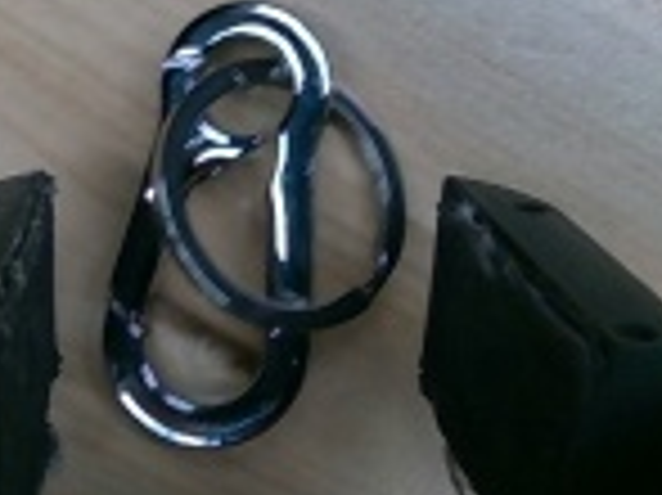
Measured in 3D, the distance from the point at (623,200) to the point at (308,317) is 40 mm.
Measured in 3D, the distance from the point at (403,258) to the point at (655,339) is 46 mm.
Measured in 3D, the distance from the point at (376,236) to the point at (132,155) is 30 mm.
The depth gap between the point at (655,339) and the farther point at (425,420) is 46 mm.
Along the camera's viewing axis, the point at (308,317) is 112 mm out.
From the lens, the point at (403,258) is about 117 mm away.
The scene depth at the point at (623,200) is 121 mm.
